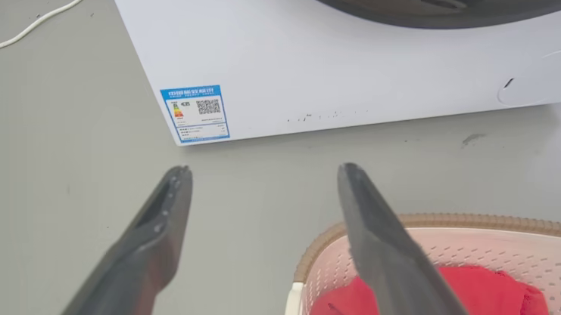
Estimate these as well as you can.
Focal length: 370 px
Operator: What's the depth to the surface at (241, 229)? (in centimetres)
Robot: 49 centimetres
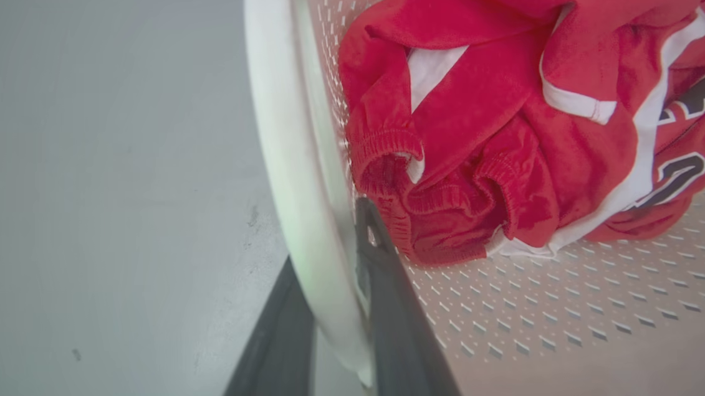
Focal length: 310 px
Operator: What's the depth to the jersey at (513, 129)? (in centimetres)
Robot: 18 centimetres
